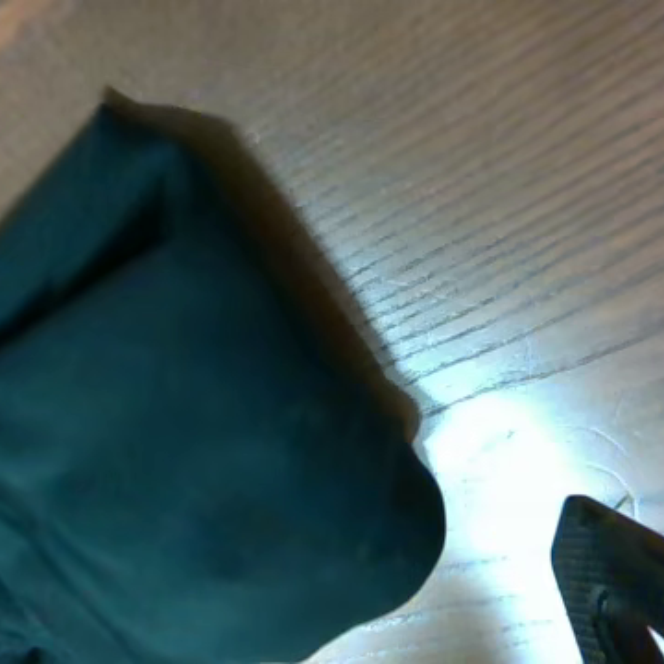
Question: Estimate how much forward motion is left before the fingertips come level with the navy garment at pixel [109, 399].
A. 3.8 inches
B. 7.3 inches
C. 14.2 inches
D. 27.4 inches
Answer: A

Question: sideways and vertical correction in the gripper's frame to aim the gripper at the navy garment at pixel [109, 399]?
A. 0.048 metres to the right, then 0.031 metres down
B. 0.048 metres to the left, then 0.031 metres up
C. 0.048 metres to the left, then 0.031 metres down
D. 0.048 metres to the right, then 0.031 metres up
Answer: C

